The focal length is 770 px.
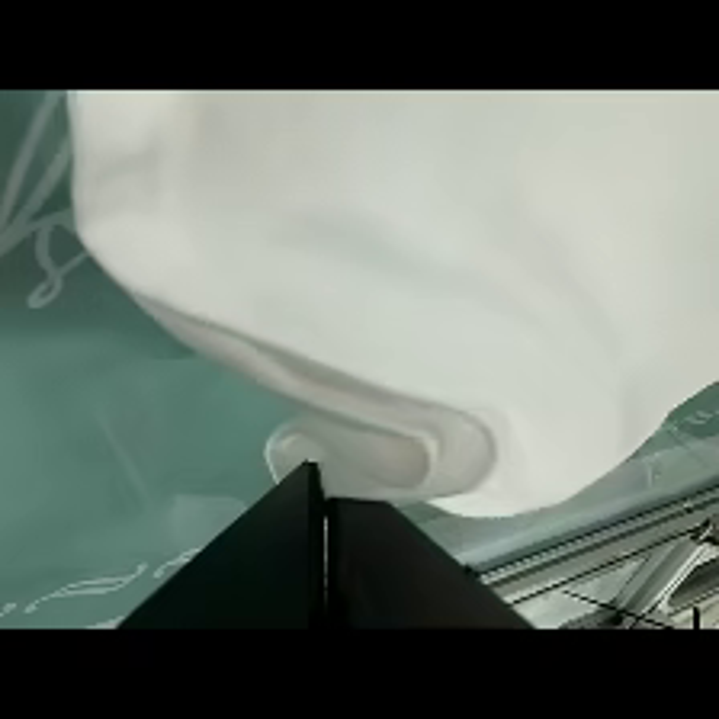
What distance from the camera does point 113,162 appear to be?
139mm

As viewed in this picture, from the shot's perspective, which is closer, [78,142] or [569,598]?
[78,142]

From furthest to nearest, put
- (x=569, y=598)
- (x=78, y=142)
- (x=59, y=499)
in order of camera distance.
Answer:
(x=569, y=598) → (x=59, y=499) → (x=78, y=142)

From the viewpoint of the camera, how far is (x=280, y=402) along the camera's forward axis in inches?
7.99

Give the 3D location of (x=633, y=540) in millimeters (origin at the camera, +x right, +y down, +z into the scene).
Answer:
(156, 89, 404)

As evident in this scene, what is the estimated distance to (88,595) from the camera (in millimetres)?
217

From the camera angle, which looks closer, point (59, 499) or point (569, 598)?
point (59, 499)

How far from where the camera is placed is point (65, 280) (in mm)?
149

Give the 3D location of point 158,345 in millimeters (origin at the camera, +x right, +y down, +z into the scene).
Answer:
(-39, -6, 171)

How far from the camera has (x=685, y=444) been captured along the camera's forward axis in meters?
0.365

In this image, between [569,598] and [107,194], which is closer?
[107,194]

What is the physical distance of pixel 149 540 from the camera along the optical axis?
0.705ft

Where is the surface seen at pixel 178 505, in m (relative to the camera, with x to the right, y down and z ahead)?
(-0.043, 0.037, 0.211)

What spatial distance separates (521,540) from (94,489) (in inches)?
8.66

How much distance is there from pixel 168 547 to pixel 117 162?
0.121 m

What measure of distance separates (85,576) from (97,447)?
4.9 centimetres

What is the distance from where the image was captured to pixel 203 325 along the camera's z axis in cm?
16.9

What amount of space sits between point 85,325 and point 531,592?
0.986ft

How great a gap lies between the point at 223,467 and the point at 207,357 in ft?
0.137

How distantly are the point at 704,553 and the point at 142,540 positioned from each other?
0.379 m

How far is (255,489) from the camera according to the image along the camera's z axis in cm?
22.3

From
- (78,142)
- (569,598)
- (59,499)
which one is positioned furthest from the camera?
(569,598)

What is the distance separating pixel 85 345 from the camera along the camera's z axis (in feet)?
0.529
